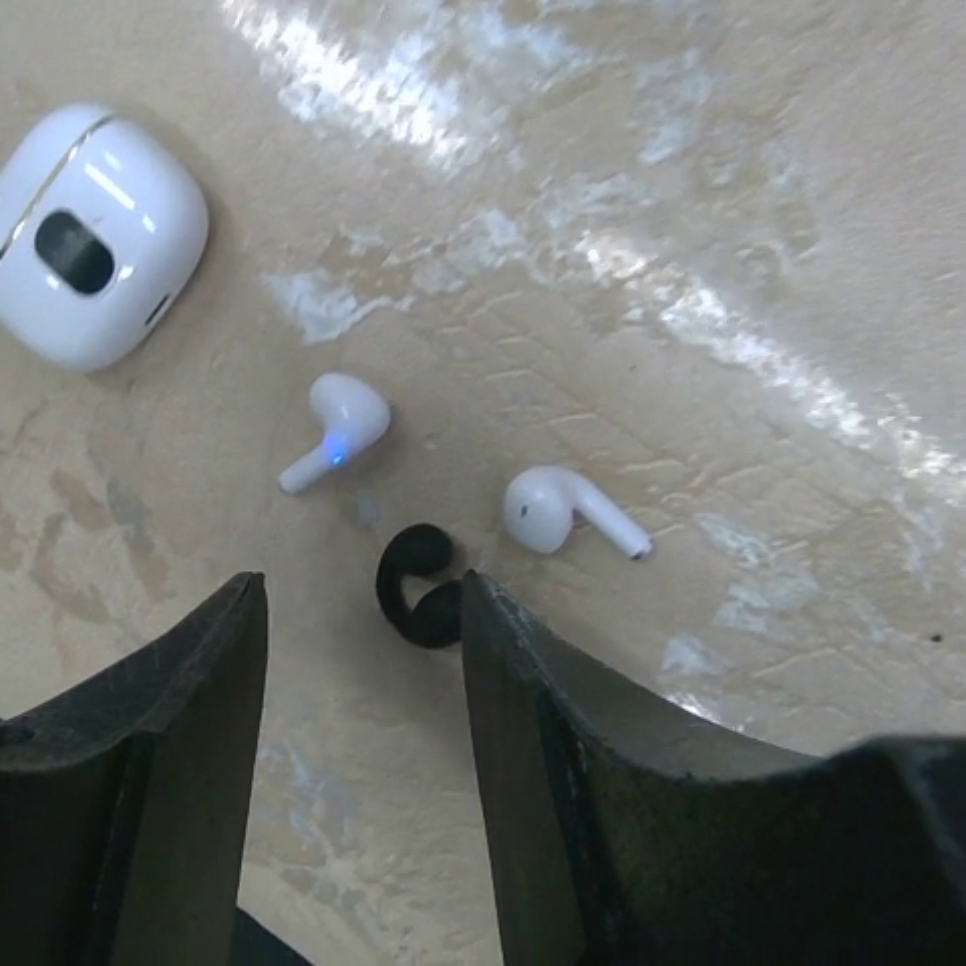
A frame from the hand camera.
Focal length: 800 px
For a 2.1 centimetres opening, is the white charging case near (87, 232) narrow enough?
no
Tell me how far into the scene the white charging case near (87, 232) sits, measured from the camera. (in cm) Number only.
16.2
